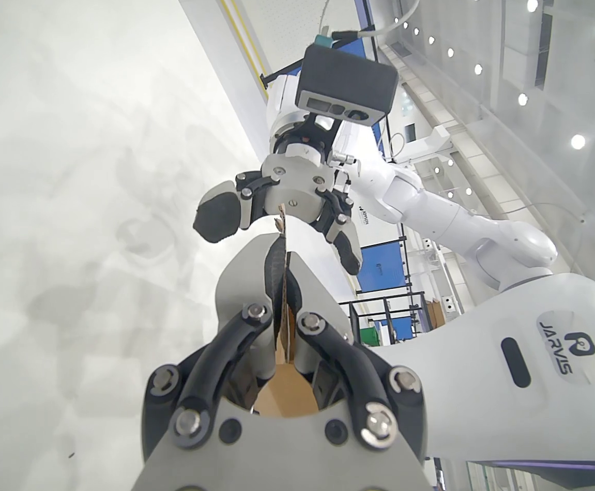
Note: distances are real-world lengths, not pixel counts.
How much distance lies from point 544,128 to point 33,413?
5666 mm

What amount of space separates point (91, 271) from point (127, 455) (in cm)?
17.1

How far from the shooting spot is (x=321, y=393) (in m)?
0.086

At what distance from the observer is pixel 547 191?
3.880 metres

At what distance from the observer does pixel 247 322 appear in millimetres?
83

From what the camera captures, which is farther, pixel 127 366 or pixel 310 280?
pixel 127 366

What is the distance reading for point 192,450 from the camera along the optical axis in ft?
0.162

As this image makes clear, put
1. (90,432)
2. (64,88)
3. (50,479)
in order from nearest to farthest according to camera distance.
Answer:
(50,479)
(90,432)
(64,88)

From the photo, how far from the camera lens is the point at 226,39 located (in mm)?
2090

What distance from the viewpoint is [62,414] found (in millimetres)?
160

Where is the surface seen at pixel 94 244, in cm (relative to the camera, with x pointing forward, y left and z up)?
(21.8, 19.0, 0.2)

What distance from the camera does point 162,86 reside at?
35.1 centimetres

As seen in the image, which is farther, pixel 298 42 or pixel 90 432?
pixel 298 42

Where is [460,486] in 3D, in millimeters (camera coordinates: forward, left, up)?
(3524, -2611, -3809)

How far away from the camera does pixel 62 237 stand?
0.193 metres

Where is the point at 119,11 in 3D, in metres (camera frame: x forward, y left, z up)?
(0.295, 0.231, 0.306)

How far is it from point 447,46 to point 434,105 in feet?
3.651

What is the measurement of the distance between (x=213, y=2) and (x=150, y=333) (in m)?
2.836

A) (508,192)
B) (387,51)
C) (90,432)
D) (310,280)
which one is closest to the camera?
(310,280)

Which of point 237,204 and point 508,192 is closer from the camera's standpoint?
point 237,204

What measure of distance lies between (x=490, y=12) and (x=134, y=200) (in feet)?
19.938

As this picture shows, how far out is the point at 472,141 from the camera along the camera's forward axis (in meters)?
5.198

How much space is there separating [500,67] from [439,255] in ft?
11.135
